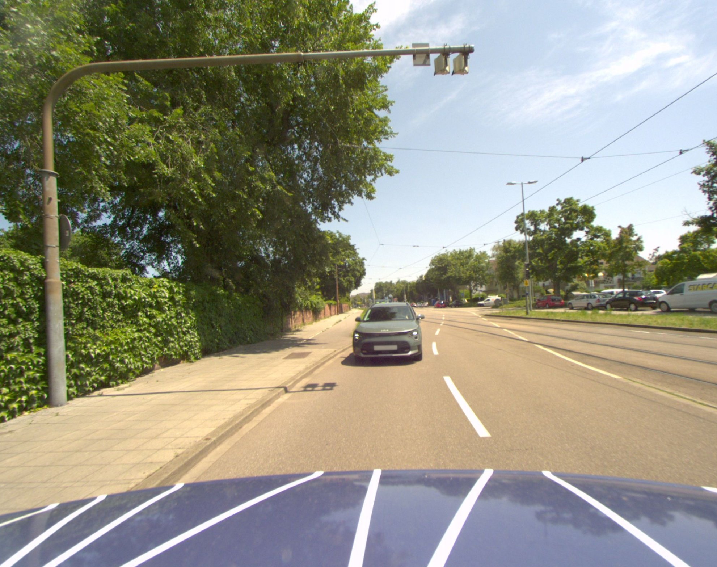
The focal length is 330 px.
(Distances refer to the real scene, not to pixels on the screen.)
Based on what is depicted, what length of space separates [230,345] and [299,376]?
5.77m

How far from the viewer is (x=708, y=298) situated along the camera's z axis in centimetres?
1711

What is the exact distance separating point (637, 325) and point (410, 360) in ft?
34.0

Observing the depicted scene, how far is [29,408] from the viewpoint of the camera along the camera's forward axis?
5.09 metres

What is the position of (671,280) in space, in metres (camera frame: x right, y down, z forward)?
(46.04, -0.46, 45.71)

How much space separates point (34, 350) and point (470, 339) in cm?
1249

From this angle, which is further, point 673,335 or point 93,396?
point 673,335

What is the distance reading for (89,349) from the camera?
6375 mm

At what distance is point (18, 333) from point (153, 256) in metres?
16.0

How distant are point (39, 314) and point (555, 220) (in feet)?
140

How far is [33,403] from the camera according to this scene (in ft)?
17.0

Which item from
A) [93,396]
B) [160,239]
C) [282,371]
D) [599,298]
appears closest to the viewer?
[93,396]

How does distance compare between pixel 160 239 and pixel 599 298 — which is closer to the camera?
pixel 160 239

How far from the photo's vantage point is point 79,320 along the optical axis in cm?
617

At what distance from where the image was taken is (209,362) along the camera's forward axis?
10.2 meters

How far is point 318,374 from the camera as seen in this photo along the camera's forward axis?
7963 millimetres

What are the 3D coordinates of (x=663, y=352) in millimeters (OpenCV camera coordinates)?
(8022, 1789, 8042)

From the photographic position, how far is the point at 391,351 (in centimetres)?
784

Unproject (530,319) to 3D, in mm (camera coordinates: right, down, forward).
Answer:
(11139, 2358, 20500)

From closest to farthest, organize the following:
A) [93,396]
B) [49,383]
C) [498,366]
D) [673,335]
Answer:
[49,383], [93,396], [498,366], [673,335]

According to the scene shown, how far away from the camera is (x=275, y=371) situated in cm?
824

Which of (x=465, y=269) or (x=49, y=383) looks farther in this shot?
(x=465, y=269)

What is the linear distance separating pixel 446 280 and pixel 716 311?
197 ft
